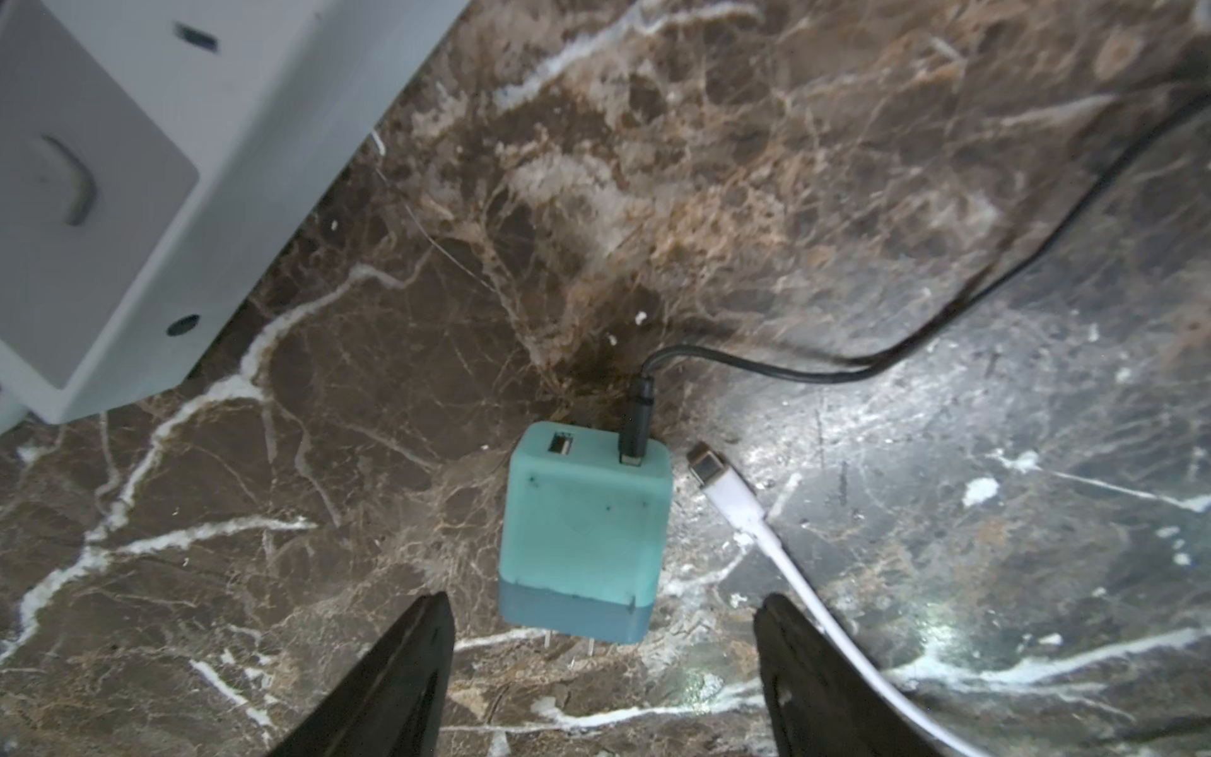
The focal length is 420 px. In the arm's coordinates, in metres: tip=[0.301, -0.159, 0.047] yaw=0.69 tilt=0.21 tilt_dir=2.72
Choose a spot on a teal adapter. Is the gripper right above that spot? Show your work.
Teal adapter: at (585, 530)
Where the gripper would land: (604, 581)
Error right in the picture ~ -0.005 m
Error up in the picture ~ 0.013 m
Picture right, in the arm's axes = (cos(yaw), sin(yaw)) = (cos(0.69), sin(0.69)) = (0.771, 0.637)
Picture up, in the arm's axes = (-sin(yaw), cos(yaw)) = (-0.637, 0.771)
Move = error right * picture right + error up * picture up = -0.005 * (0.771, 0.637) + 0.013 * (-0.637, 0.771) = (-0.012, 0.007) m
New position = tip + move = (0.301, -0.159) + (-0.012, 0.007) = (0.289, -0.152) m
Length of the move = sqrt((-0.012)**2 + 0.007**2) = 0.014 m
Lined up (within 0.02 m)? 0.014 < 0.02, so yes
